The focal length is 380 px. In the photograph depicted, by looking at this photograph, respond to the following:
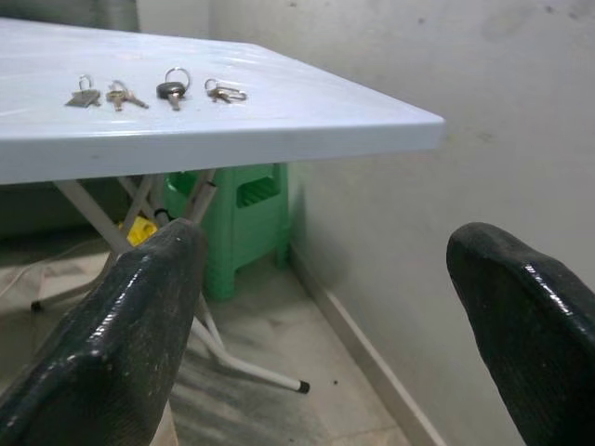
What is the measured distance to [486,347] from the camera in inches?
3.23

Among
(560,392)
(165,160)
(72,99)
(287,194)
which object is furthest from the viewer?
(287,194)

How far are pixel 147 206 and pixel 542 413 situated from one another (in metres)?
0.88

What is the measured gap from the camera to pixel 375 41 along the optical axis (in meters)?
0.79

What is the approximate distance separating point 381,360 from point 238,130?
734mm

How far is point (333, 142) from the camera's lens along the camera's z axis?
0.43 m

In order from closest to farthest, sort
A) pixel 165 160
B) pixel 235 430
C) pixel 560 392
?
1. pixel 560 392
2. pixel 165 160
3. pixel 235 430

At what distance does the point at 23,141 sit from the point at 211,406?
2.456 feet

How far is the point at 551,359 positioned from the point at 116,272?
0.08 metres

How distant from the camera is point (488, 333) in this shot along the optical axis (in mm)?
81

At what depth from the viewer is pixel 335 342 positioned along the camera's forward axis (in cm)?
101.8

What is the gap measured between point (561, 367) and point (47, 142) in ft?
1.14

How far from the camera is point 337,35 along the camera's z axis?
0.89 meters

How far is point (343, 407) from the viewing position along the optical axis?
0.87m

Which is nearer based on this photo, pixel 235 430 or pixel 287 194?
pixel 235 430

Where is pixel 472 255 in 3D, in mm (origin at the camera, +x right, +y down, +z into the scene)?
(41, 9, 88)

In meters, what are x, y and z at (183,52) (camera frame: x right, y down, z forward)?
(-0.238, -0.339, 0.767)

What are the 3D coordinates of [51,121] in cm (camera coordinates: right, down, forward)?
(-22.5, -8.7, 33.6)

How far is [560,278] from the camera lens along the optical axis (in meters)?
0.07

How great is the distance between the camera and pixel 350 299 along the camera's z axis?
38.59 inches

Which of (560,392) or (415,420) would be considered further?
(415,420)

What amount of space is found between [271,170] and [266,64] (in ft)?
1.55

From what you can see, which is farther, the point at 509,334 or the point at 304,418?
the point at 304,418
